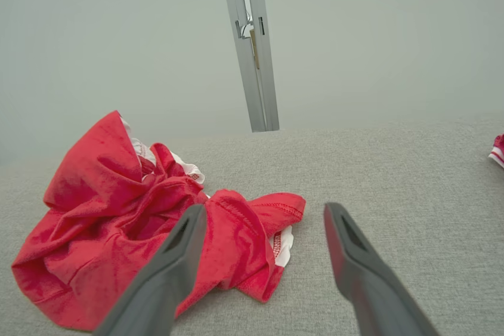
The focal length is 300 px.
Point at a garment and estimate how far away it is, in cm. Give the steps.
Position in the image: (120, 195)
Edges: (43, 197), (266, 300)
Size in pixels = sqrt((266 - 43)**2 + (300 - 197)**2) = 246 px
Real size ~ 18.5 cm
Distance from the camera = focal length * real size / size in pixels = 300 * 18.5 / 246 = 22.6 cm
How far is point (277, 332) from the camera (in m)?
0.19
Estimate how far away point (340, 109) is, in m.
0.72
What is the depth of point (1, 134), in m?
0.95
